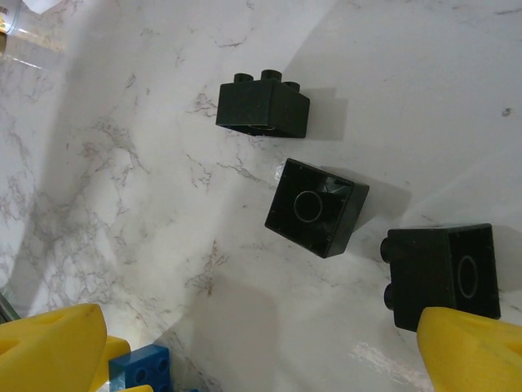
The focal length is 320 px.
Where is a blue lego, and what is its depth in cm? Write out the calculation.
Position in the image: (140, 367)
Endpoints: (109, 367), (170, 367)
Size in pixels = 170 - 109 = 61 px
Physical size: about 3.7 cm
Distance from the camera = focal length * physical size / size in pixels = 320 * 3.7 / 61 = 19.4 cm
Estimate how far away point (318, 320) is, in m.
0.150
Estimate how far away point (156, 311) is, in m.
0.222
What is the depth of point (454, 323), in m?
0.078
